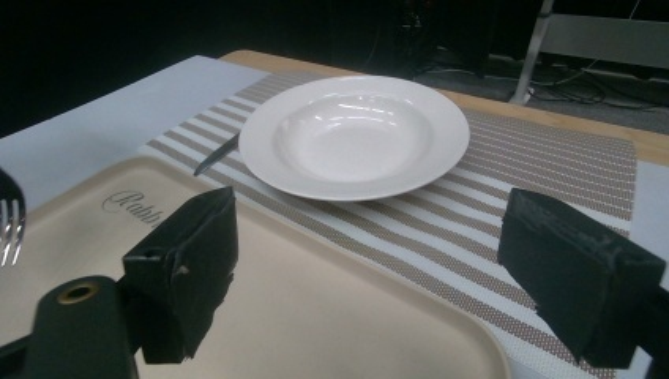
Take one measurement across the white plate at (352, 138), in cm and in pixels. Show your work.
True size ≈ 20.6 cm
Edges: (240, 138), (467, 138)
Apparent size = 467 - 240 = 227 px
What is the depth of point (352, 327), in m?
0.210
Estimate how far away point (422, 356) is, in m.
0.195
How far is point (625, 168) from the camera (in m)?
0.304
